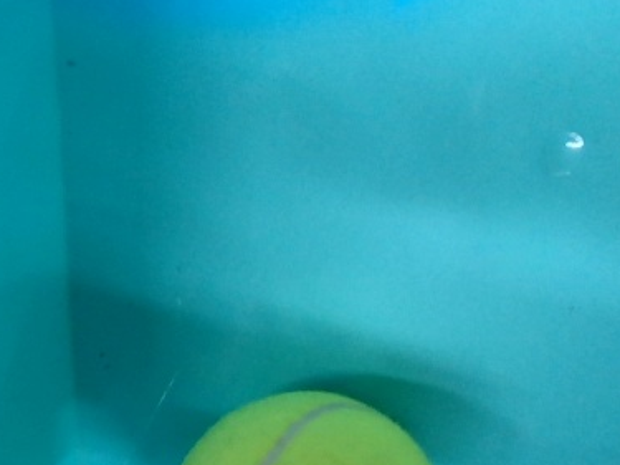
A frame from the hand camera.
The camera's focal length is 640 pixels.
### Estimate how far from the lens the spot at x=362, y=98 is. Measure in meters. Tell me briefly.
About 0.138 m from the camera.

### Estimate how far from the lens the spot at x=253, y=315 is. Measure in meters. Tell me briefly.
About 0.164 m from the camera.

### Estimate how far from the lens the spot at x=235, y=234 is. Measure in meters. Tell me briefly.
About 0.155 m from the camera.

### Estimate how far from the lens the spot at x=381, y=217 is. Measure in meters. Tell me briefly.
About 0.148 m from the camera.

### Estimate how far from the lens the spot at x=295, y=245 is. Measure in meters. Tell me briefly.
About 0.154 m from the camera.

